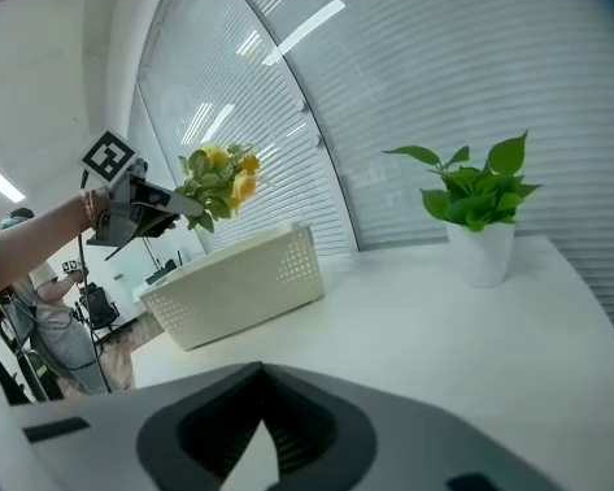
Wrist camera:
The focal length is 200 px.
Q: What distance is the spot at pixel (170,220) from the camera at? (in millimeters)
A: About 274 mm.
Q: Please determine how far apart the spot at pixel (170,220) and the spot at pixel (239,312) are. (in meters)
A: About 0.200 m.
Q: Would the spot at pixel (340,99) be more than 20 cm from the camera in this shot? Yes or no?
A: Yes.
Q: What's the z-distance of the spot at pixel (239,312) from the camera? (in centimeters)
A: About 32.1 cm.
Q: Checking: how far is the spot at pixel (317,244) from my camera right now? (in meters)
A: About 0.681 m.
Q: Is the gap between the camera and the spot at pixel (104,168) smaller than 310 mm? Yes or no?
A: Yes.
